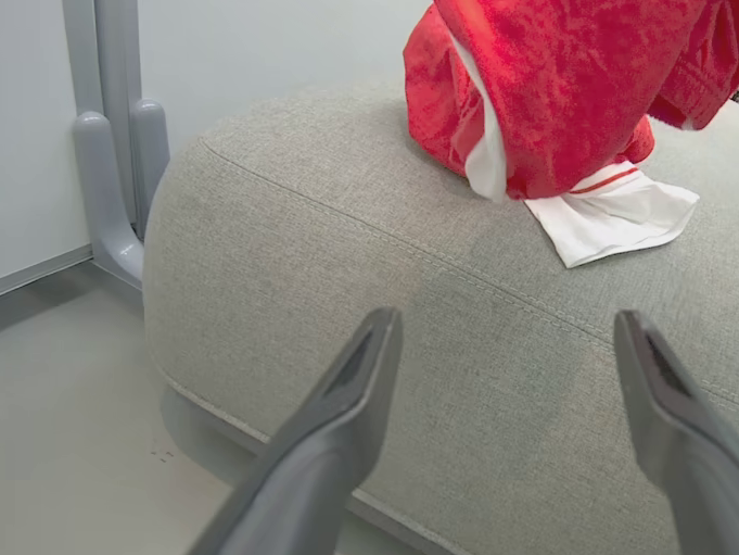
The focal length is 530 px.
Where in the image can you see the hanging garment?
[558,42]

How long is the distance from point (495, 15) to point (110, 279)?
0.655 meters

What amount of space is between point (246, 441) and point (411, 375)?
22.9 cm

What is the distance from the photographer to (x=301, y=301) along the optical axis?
1.236ft

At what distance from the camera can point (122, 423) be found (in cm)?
59.6

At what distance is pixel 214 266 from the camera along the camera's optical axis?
0.411 metres

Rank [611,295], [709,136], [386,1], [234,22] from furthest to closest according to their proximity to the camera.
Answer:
[386,1] > [234,22] > [709,136] > [611,295]

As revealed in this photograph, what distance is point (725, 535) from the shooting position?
0.054m

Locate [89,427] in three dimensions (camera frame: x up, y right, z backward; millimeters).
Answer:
(-150, -273, -589)

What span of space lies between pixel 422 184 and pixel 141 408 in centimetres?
41.5

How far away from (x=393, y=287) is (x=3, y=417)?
0.457 metres

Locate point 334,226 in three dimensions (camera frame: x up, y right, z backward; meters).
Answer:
(0.034, -0.021, -0.368)

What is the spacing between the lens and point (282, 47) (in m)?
0.815

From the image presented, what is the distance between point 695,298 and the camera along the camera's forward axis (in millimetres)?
308

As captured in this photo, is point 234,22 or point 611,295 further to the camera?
point 234,22

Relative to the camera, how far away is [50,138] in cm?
61.5

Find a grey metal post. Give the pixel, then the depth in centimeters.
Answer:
[113, 141], 65.8 centimeters

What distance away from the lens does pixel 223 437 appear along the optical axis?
23.36 inches
